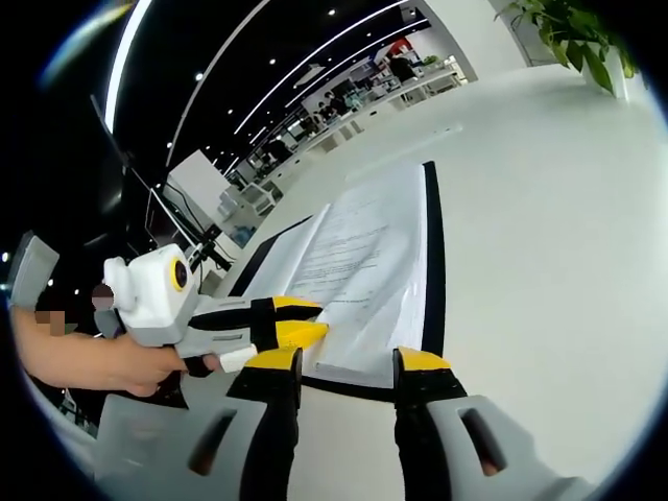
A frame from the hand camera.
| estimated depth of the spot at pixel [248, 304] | 19.8 centimeters |
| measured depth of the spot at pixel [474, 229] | 16.9 centimeters |
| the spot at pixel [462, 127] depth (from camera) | 32.6 centimeters |
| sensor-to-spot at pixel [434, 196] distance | 23.6 centimeters |
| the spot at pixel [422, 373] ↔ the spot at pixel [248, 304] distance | 17.3 centimeters |
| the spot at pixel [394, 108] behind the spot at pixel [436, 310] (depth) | 174.0 centimeters |
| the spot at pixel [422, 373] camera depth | 7.8 centimeters |
